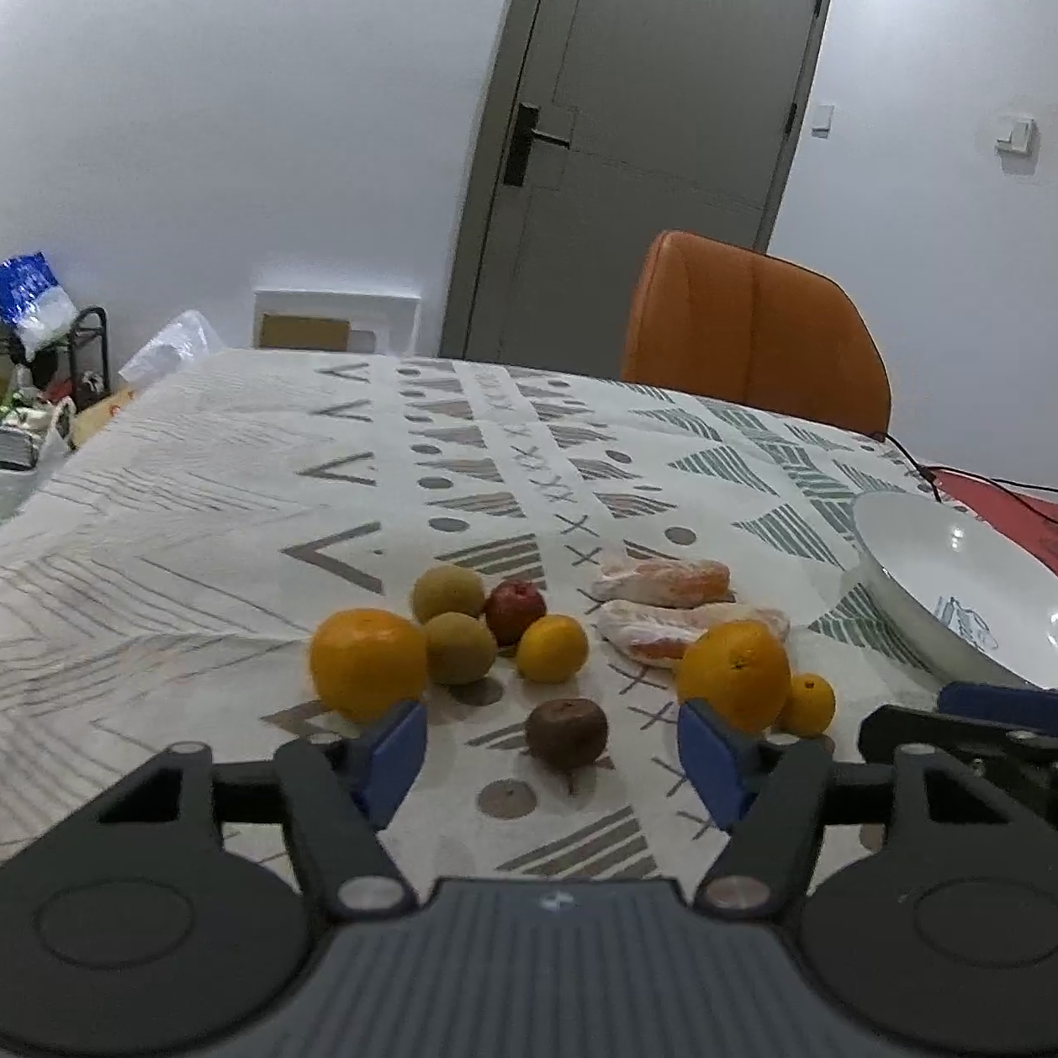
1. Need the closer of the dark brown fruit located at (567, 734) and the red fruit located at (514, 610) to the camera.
dark brown fruit
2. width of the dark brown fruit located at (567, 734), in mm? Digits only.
26
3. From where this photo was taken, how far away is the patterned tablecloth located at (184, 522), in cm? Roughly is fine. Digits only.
24
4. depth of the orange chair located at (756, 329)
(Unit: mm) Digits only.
828
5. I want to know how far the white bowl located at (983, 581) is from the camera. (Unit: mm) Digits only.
357
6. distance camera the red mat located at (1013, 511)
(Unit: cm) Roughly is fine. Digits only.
59
